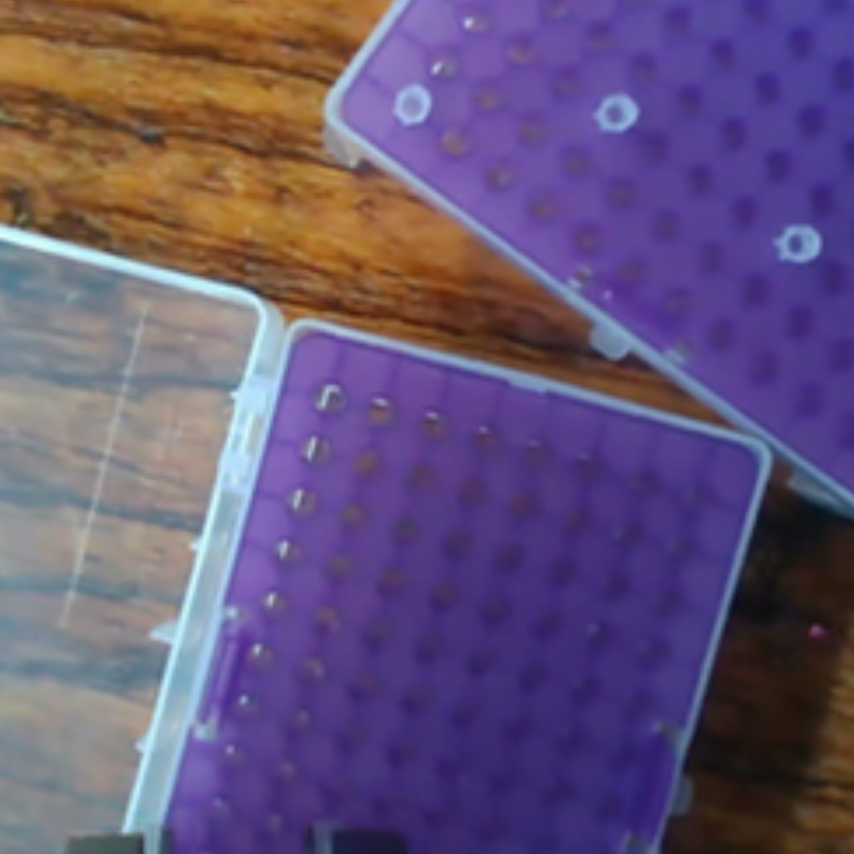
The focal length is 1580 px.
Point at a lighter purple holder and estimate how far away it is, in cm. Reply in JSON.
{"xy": [495, 645], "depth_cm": 25.9}
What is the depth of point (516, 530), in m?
0.258
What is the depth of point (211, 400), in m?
0.298
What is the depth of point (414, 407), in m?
0.256
